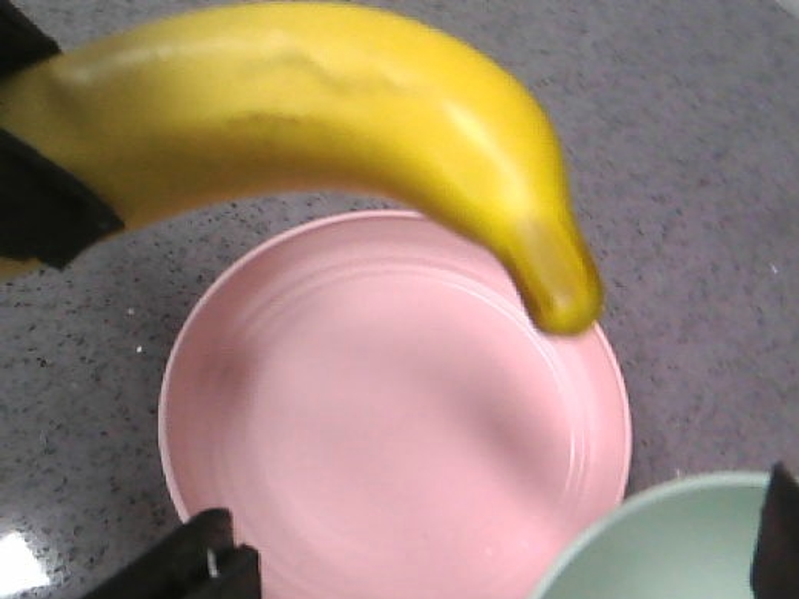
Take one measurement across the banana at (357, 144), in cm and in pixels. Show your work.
True size ~ 12.8 cm
Opposite edges: (34, 65), (568, 196)
Size in the image = sqrt((568 - 34)**2 + (196 - 65)**2) = 550 px
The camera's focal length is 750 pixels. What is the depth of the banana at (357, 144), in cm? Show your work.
Distance = focal length * true size / size in the image = 750 * 12.8 / 550 = 17.5 cm
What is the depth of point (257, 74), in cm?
16.9
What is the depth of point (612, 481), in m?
0.325
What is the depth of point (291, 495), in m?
0.313
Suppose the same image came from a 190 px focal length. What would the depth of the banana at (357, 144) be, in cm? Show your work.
Distance = focal length * true size / size in the image = 190 * 12.8 / 550 = 4.4 cm
